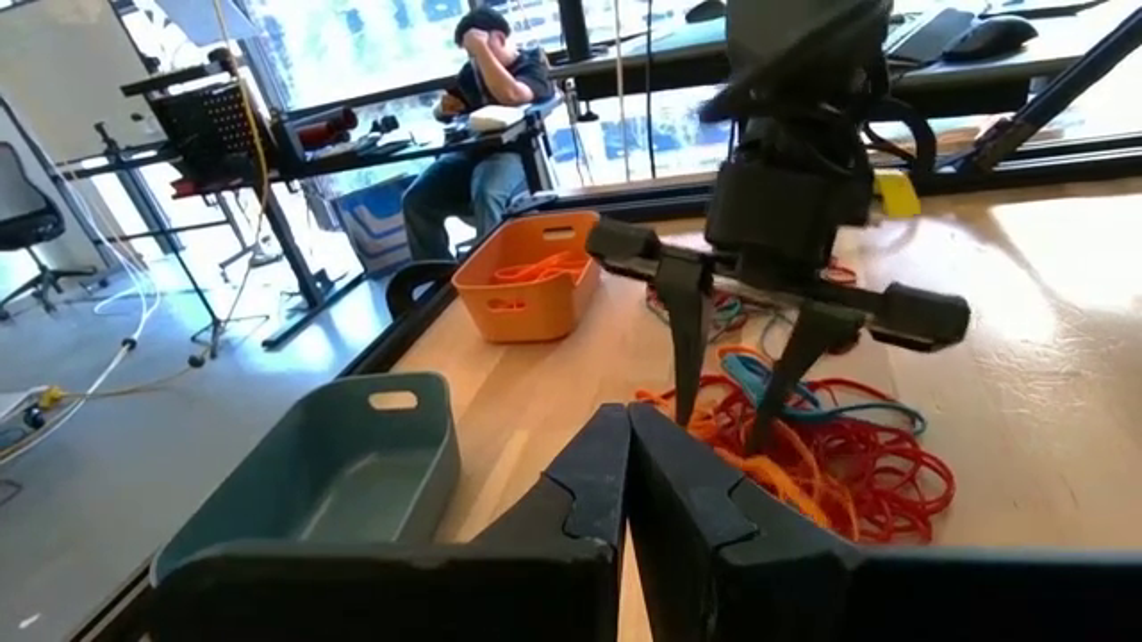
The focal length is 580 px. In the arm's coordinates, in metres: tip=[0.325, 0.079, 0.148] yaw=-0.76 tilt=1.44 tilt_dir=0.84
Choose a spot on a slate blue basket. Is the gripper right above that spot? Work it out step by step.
Slate blue basket: pixel (347, 475)
Where the gripper would land: below the image
Error right in the image: about -0.194 m
Error up in the image: about 0.194 m
Image right, in the arm's axes = (cos(yaw), sin(yaw)) = (cos(-0.76), sin(-0.76)) = (0.725, -0.689)
Image up, in the arm's axes = (-sin(yaw), cos(yaw)) = (0.689, 0.725)
Move = error right * image right + error up * image up = -0.194 * (0.725, -0.689) + 0.194 * (0.689, 0.725) = (-0.007, 0.274) m
Goal = tip + move = (0.325, 0.079) + (-0.007, 0.274) = (0.318, 0.353) m
Length of the move = sqrt((-0.007)^2 + 0.274^2) = 0.274 m
Lined up (within 0.02 m)? 0.274 >= 0.02, so no
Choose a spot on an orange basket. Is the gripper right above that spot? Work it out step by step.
Orange basket: pixel (529, 311)
Where the gripper would land: below the image
Error right in the image: about -0.077 m
Error up in the image: about 0.326 m
Image right, in the arm's axes = (cos(yaw), sin(yaw)) = (cos(-0.76), sin(-0.76)) = (0.725, -0.689)
Image up, in the arm's axes = (-sin(yaw), cos(yaw)) = (0.689, 0.725)
Move = error right * image right + error up * image up = -0.077 * (0.725, -0.689) + 0.326 * (0.689, 0.725) = (0.169, 0.289) m
Goal = tip + move = (0.325, 0.079) + (0.169, 0.289) = (0.494, 0.368) m
Length of the move = sqrt(0.169^2 + 0.289^2) = 0.335 m
Lined up (within 0.02 m)? 0.335 >= 0.02, so no
